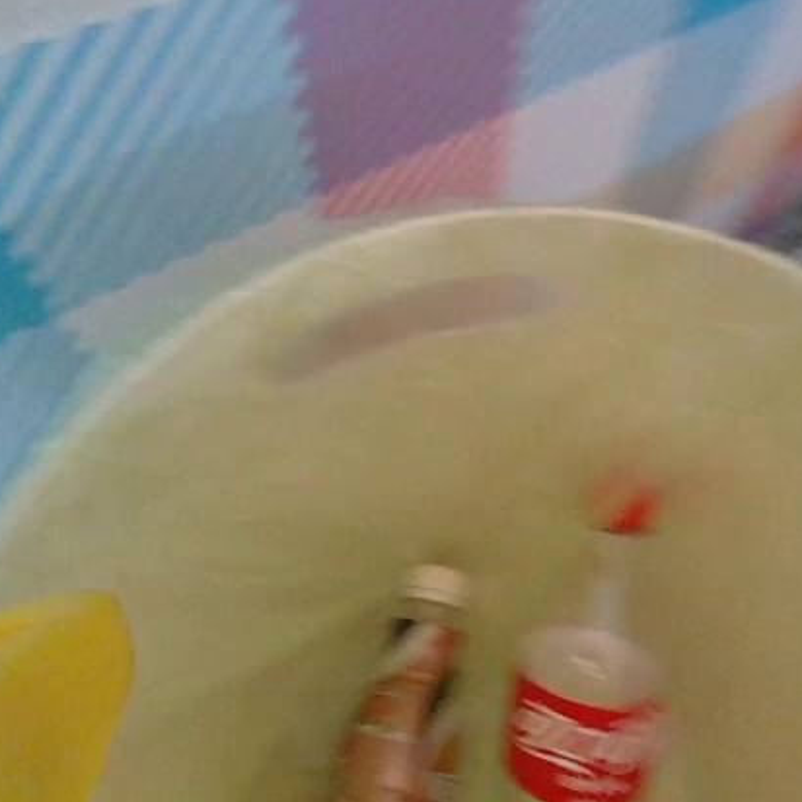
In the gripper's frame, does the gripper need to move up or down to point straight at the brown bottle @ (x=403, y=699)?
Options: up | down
down
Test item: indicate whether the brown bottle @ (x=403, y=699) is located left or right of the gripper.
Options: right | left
left
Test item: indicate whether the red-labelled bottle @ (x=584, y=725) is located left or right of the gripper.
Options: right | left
right
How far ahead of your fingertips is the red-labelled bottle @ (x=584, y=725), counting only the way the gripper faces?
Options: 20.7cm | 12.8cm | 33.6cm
12.8cm
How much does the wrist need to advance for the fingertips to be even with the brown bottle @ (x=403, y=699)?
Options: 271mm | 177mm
177mm
